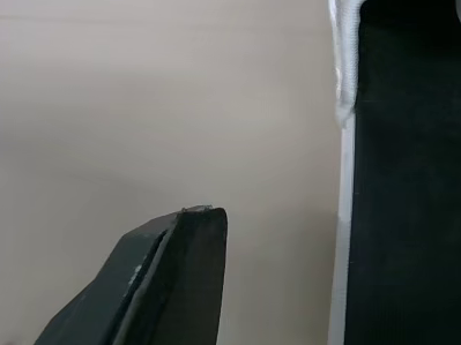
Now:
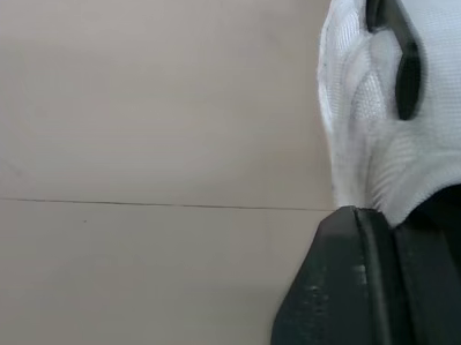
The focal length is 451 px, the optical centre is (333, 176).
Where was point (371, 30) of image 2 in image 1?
out of view
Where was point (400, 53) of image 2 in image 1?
out of view
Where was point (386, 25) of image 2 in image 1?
out of view
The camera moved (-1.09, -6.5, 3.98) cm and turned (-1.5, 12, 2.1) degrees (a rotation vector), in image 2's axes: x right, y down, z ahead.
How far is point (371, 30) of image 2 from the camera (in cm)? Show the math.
Match in image 1: out of view, so can't triangulate
Depth by eye ≈ 10.3 cm
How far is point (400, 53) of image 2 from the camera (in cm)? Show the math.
Match in image 1: out of view, so can't triangulate
Depth by eye ≈ 8.8 cm
